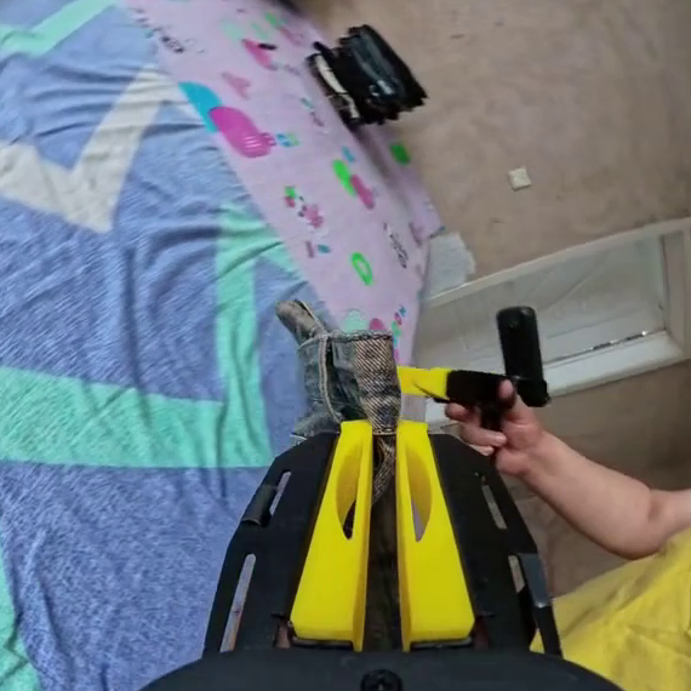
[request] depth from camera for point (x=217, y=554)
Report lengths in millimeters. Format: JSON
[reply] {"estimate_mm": 204}
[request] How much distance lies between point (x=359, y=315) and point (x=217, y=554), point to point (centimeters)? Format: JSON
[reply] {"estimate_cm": 53}
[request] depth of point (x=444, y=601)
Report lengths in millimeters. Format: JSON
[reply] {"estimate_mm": 54}
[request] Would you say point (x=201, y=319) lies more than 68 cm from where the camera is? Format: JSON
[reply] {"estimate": false}
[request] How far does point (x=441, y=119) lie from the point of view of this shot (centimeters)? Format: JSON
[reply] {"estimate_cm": 148}
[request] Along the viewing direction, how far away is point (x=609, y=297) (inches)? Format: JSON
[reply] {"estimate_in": 64}
